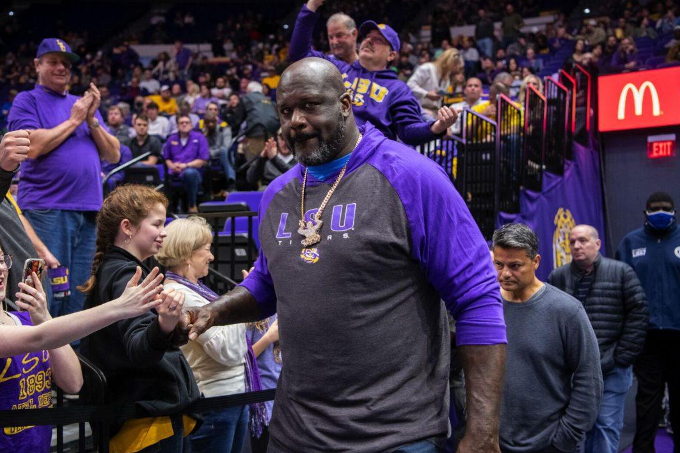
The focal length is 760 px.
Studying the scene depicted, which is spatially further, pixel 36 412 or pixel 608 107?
pixel 608 107

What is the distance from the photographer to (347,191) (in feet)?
6.92

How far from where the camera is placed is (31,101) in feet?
15.4

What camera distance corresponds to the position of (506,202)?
24.5 ft

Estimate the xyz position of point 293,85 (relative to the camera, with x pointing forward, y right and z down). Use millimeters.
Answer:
(2136, -129, -393)

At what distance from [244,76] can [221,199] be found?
10932 mm

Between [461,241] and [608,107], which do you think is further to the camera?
[608,107]

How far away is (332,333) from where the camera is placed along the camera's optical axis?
1.99 metres

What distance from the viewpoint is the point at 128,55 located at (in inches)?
927

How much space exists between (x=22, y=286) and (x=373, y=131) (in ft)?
4.05

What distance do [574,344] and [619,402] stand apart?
7.22 feet

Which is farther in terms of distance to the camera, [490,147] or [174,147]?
[174,147]

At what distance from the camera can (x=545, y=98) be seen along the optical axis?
28.9 feet

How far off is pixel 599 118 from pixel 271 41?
14901 mm

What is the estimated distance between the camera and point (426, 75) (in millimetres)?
9181

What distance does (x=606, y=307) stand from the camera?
5685 millimetres

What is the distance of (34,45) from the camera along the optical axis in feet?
84.5

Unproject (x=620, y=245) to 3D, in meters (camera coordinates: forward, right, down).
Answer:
(7.17, 2.62, 0.18)

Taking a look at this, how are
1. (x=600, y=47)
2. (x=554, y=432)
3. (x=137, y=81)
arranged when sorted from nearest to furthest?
1. (x=554, y=432)
2. (x=600, y=47)
3. (x=137, y=81)

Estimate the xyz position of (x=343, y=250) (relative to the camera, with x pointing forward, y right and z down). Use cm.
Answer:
(200, 1, 6)

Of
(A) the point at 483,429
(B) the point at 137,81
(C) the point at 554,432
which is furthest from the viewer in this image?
(B) the point at 137,81

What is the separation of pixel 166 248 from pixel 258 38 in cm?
2246

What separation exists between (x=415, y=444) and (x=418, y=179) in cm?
69
